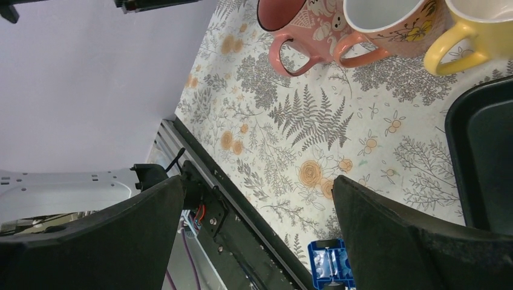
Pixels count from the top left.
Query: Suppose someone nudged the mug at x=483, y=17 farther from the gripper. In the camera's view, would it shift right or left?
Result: right
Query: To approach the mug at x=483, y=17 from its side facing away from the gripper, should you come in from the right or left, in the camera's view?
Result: right
